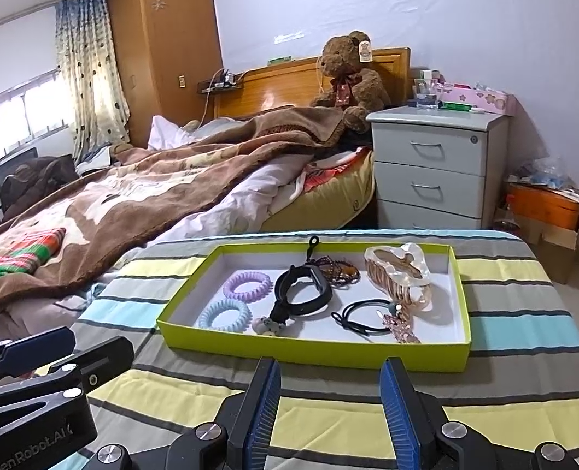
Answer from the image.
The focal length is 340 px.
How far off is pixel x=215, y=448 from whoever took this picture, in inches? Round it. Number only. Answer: 3
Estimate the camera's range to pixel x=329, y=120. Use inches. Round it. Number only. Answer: 49
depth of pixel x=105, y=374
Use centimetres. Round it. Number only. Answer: 13
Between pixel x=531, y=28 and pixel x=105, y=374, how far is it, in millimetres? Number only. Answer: 1550
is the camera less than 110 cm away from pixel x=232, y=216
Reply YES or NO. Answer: YES
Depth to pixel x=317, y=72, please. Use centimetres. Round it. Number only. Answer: 163
